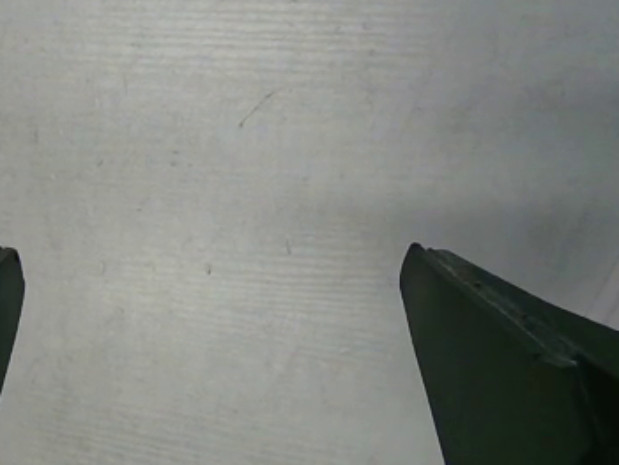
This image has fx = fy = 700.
| farther object (pixel (448, 283) | pixel (41, 234)) | Pixel (41, 234). |
| pale worktop position in the image | (181, 9) |
